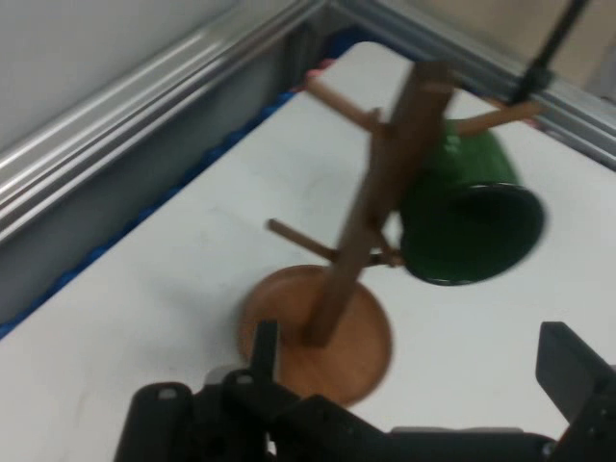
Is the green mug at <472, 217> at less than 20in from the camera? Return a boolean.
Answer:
True
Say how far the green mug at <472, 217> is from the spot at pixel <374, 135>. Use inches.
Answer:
My estimate is 4.5in.
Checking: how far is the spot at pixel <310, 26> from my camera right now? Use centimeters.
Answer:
Depth: 112.3cm.
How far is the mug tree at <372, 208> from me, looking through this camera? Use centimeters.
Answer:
Approximately 38.3cm.
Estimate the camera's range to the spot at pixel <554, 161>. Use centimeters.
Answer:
Roughly 78.6cm from the viewpoint.
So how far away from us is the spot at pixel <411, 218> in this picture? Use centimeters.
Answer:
About 36.4cm.
